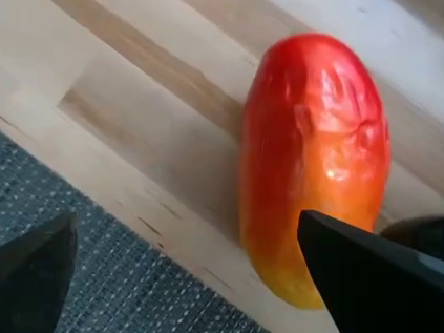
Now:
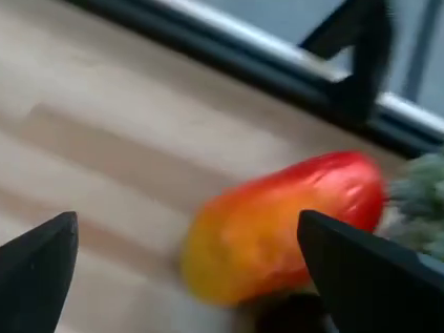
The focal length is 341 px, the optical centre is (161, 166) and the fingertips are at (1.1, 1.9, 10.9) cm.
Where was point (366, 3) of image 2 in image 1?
out of view
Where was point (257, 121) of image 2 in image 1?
[436, 22]
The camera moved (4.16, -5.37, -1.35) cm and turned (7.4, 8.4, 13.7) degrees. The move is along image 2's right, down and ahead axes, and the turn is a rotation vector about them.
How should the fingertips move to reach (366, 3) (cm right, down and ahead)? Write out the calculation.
Same point in image 1: out of view, so can't triangulate
Depth by eye: about 18.7 cm
Right of the camera: about 11.4 cm
Down from the camera: about -9.0 cm
Offset = (right, down, depth) - fingertips = (11.4, -9.0, 18.7) - (1.1, 1.9, 10.9) = (10.3, -10.9, 7.8) cm
If I closed now, would that point be between the fingertips? no
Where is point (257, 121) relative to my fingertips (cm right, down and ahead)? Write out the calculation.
Same point in image 1: (436, 22)
Lens distortion: small
Corrected for the turn = (436, 22) rotated by (-7.4, -8.4, -13.7) degrees = (321, 35)
Disparity in y = 35 - 121 = -86 px
Pixels from centre = 35 - 166 = -131 px
Depth = (focal length * move down - pixels from centre * move ahead) / disparity = (341 * (-5.37) - (-131) * (-1.35)) / (-86) = (-1831.17 - 176.85) / (-86) = -2008.02 / (-86) = 23.3 cm
Right of the camera = (x - centre x) * depth / focal length = (257 - 161) * 23.3 / 341 = 6.6 cm
Down from the camera = (y - centre y) * depth / focal length = (121 - 166) * 23.3 / 341 = -3.1 cm
Offset = (right, down, depth) - fingertips = (6.6, -3.1, 23.3) - (1.1, 1.9, 10.9) = (5.5, -5.0, 12.4) cm
If I closed now, would that point be between the fingertips? no
